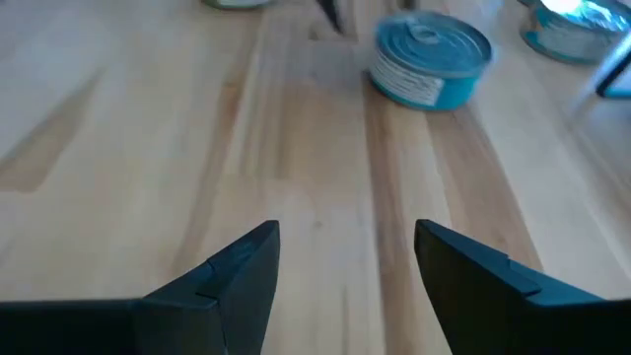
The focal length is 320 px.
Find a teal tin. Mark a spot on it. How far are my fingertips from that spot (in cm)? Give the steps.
Where the fingertips would meet: pixel (351, 232), depth ~ 10.9 cm
Teal tin: pixel (431, 59), depth ~ 21.6 cm
Forward = object depth - fingertip depth = 21.6 - 10.9 = 10.7 cm
Right of the fingertips ~ 6.5 cm
Down from the fingertips ~ -9.9 cm
Distance = sqrt(forward**2 + right**2 + down**2) = sqrt(10.7**2 + 6.5**2 + (-9.9)**2) = 16.0 cm
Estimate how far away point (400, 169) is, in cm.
19.9
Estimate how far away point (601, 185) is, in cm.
20.3
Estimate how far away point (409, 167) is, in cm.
20.0
